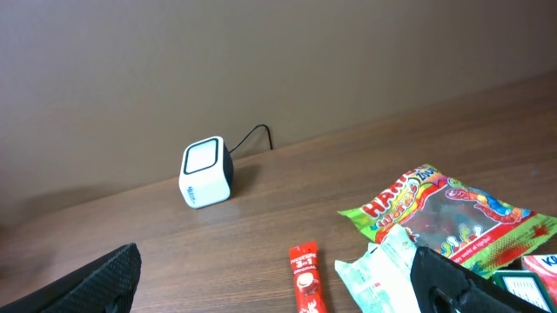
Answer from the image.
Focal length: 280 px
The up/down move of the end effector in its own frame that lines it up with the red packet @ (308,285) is 16.2 cm down.
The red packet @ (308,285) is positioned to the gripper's right.
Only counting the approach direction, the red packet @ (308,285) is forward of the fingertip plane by 12.9 cm.
